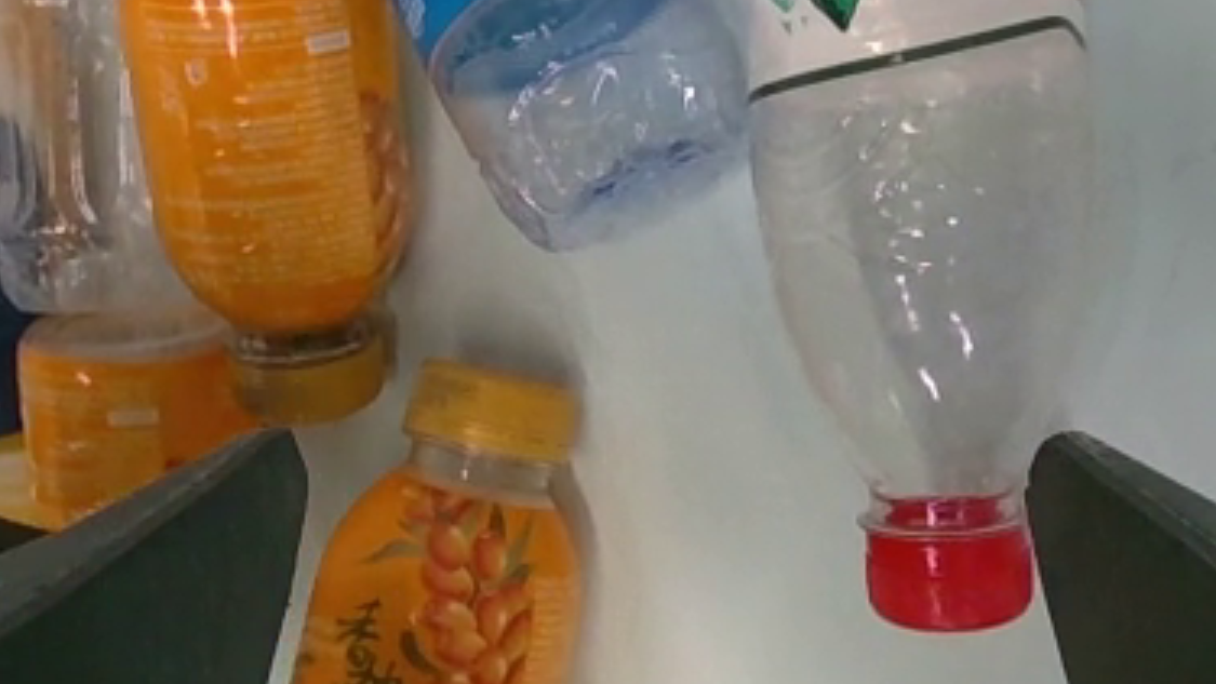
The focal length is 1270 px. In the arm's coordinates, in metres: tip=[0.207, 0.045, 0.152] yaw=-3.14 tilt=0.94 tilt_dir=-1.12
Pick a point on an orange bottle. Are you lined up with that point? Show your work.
Orange bottle: pixel (445, 594)
Spot straight below the gripper: (930, 373)
Gap right in the image: about -0.108 m
Gap up in the image: about -0.054 m
Image right, in the arm's axes = (cos(yaw), sin(yaw)) = (cos(-3.14), sin(-3.14)) = (-1.000, -0.002)
Image up, in the arm's axes = (-sin(yaw), cos(yaw)) = (0.002, -1.000)
Move = gap right * image right + gap up * image up = -0.108 * (-1.000, -0.002) + (-0.054) * (0.002, -1.000) = (0.108, 0.054) m
New position = tip + move = (0.207, 0.045) + (0.108, 0.054) = (0.315, 0.099) m
Length of the move = sqrt(0.108^2 + 0.054^2) = 0.121 m
Lined up (within 0.02 m)? 0.121 >= 0.02, so no
